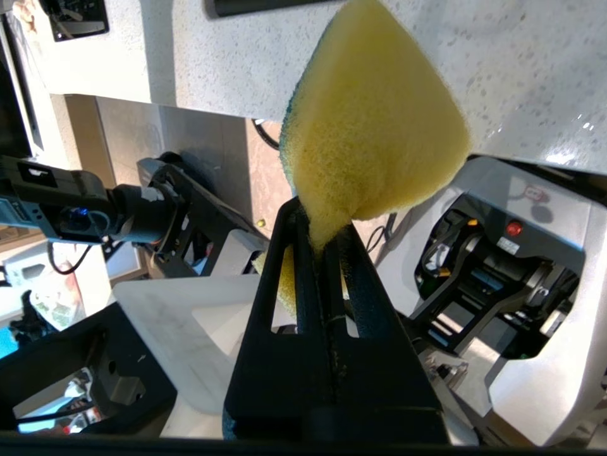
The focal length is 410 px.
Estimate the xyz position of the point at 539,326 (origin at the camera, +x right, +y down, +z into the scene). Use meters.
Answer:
(0.553, 0.232, 0.991)

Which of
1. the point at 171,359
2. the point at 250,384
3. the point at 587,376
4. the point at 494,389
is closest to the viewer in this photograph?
the point at 250,384

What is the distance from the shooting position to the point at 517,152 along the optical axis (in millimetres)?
255

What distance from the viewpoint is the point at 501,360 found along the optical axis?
41.06 inches

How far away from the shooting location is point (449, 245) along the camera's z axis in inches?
41.01

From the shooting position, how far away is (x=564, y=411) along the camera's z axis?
937mm

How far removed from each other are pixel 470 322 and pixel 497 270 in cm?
15.3

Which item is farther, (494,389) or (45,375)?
(494,389)

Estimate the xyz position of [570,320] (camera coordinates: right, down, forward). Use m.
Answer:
(0.547, 0.189, 0.869)

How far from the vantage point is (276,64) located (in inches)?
15.13

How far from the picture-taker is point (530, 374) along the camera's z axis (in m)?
0.964

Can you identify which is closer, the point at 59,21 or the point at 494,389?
the point at 59,21

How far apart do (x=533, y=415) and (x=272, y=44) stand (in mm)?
1032

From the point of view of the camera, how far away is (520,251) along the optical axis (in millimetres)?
905

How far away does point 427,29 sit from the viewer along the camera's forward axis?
0.272 metres

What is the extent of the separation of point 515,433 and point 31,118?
161.4 centimetres

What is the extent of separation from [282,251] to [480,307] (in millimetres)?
931

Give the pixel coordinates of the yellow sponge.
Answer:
(374, 126)
